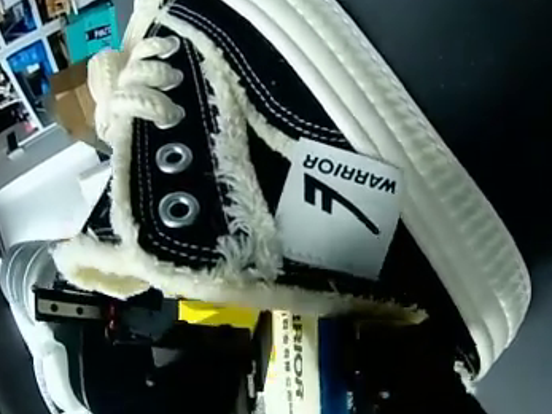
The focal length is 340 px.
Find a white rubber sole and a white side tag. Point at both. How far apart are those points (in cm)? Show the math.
White rubber sole: pixel (462, 236), depth ≈ 9.0 cm
White side tag: pixel (338, 212), depth ≈ 8.9 cm
Difference in the image plane ≈ 3.9 cm
Depth difference = 9.0 - 8.9 = 0.1 cm
Total distance = √(difference in the image plane² + depth difference²) = √(3.9² + 0.1²) = 3.9 cm
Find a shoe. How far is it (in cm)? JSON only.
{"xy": [264, 134], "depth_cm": 10.2}
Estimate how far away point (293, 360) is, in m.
0.088
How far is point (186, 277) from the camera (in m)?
0.073
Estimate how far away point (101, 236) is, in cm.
7.8
